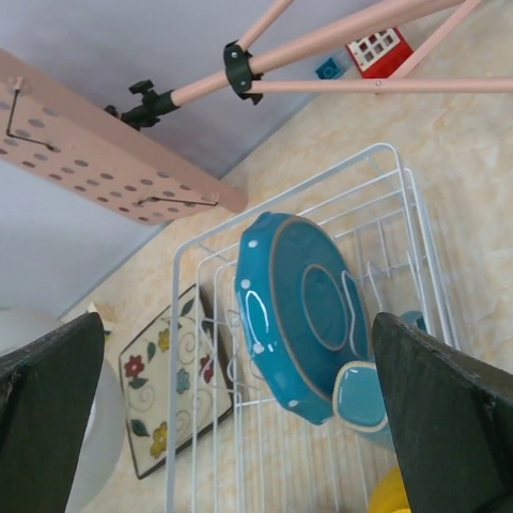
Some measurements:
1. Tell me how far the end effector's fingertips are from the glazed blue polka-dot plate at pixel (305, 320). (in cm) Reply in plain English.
Distance from the fingertips to the glazed blue polka-dot plate at pixel (305, 320): 23.4 cm.
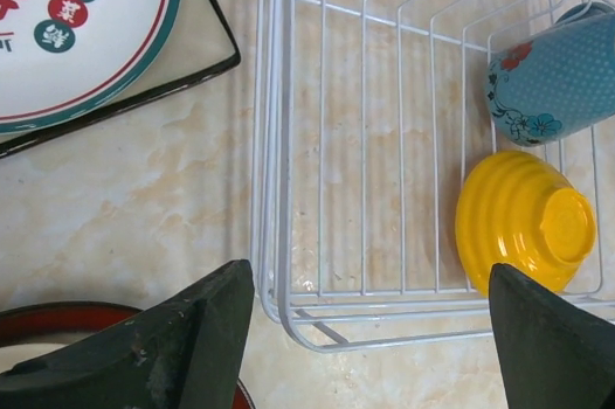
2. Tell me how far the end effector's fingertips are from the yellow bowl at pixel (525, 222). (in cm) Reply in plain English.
Distance from the fingertips to the yellow bowl at pixel (525, 222): 22.6 cm.
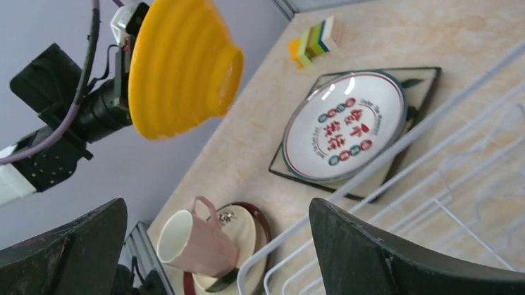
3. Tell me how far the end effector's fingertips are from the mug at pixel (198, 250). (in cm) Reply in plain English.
Distance from the fingertips to the mug at pixel (198, 250): 30.4 cm.
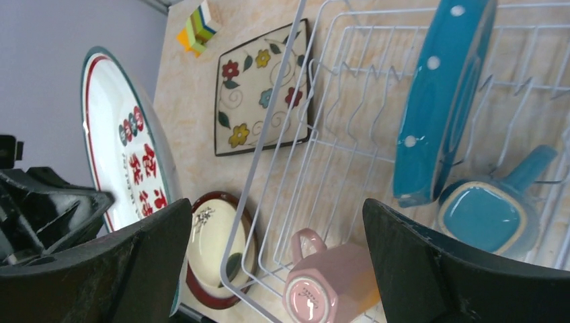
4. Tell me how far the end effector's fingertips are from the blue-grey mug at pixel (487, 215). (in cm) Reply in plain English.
Distance from the fingertips to the blue-grey mug at pixel (487, 215): 16.2 cm.
